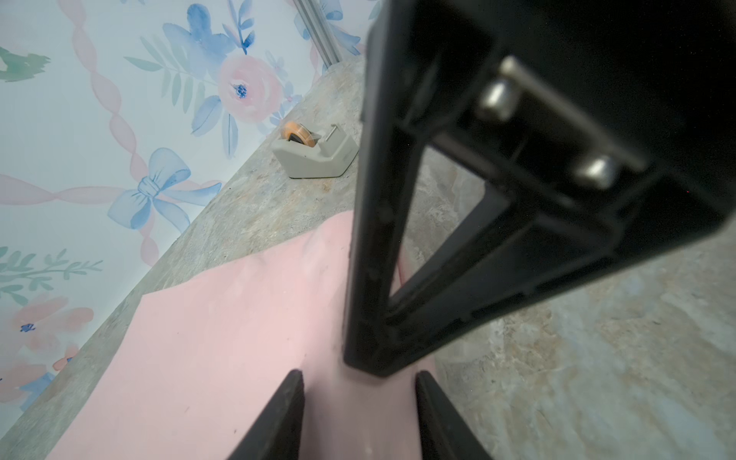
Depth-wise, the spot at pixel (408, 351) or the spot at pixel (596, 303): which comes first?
The spot at pixel (408, 351)
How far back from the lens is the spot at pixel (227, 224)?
Roughly 40.1 cm
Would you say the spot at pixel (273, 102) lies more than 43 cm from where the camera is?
Yes
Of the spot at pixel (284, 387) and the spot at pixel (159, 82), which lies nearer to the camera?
The spot at pixel (284, 387)
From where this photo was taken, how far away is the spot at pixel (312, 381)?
Roughly 9.3 cm
